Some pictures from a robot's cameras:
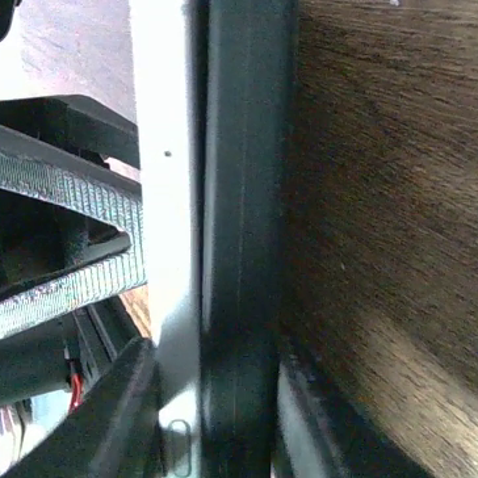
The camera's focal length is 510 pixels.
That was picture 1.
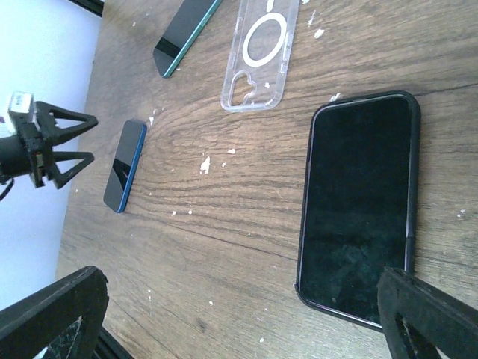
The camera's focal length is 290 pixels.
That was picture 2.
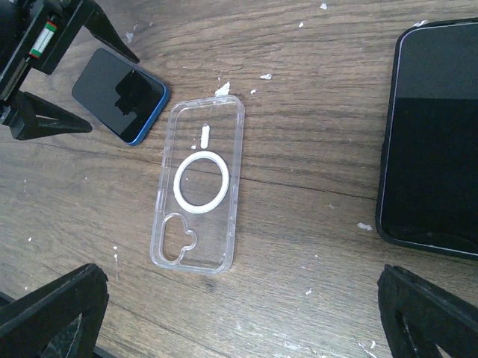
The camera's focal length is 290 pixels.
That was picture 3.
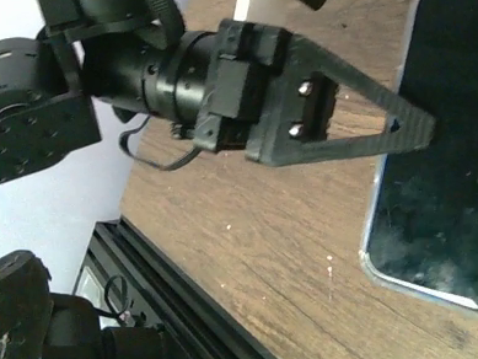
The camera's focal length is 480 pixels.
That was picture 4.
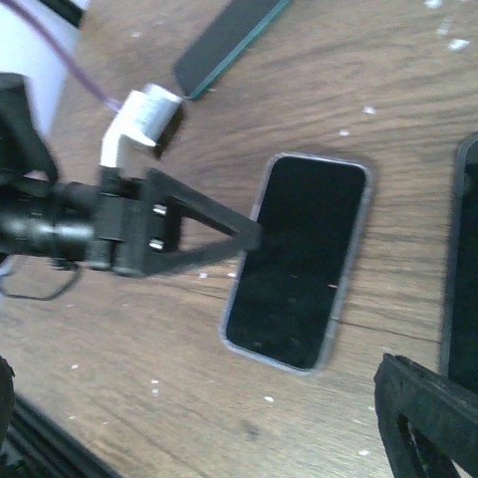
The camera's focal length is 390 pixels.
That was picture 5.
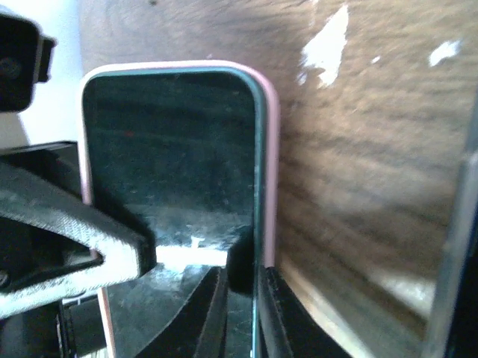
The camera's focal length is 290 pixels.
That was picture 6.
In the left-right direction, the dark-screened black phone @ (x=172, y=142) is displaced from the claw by 2.3 cm to the left.
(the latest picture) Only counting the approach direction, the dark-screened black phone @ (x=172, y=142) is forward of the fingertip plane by 2.0 cm.
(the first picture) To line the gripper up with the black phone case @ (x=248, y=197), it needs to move 0.4 cm to the right.
